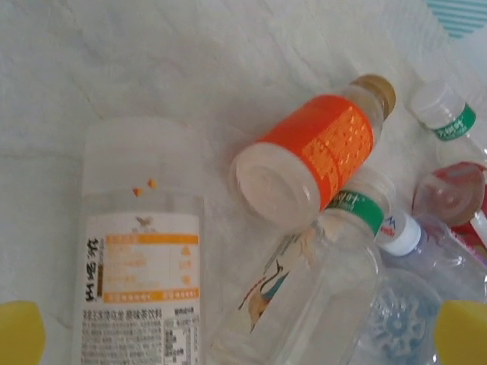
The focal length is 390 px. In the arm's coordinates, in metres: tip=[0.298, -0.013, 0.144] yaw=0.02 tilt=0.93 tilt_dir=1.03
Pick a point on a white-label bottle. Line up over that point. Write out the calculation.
White-label bottle: at (139, 303)
Where the gripper would land: (126, 310)
Error right in the image ≈ 0.005 m
Error up in the image ≈ 0.003 m
Image right, in the arm's axes = (cos(yaw), sin(yaw)) = (cos(0.02), sin(0.02)) = (1.000, 0.020)
Image up, in the arm's axes = (-sin(yaw), cos(yaw)) = (-0.020, 1.000)
Move = error right × image right + error up × image up = 0.005 × (1.000, 0.020) + 0.003 × (-0.020, 1.000) = (0.005, 0.003) m
Target = tip + move = (0.298, -0.013) + (0.005, 0.003) = (0.303, -0.010) m
Distance to move = √(0.005² + 0.003²) = 0.006 m
Already lined up (within 0.02 m)? 0.006 < 0.02, so yes
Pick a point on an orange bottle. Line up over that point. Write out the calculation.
Orange bottle: at (315, 157)
Where the gripper would land: (126, 310)
Error right in the image ≈ 0.095 m
Error up in the image ≈ 0.076 m
Image right, in the arm's axes = (cos(yaw), sin(yaw)) = (cos(0.02), sin(0.02)) = (1.000, 0.020)
Image up, in the arm's axes = (-sin(yaw), cos(yaw)) = (-0.020, 1.000)
Move = error right × image right + error up × image up = 0.095 × (1.000, 0.020) + 0.076 × (-0.020, 1.000) = (0.093, 0.078) m
Target = tip + move = (0.298, -0.013) + (0.093, 0.078) = (0.391, 0.065) m
Distance to move = √(0.093² + 0.078²) = 0.121 m
Already lined up (within 0.02 m)? 0.121 ≥ 0.02, so no
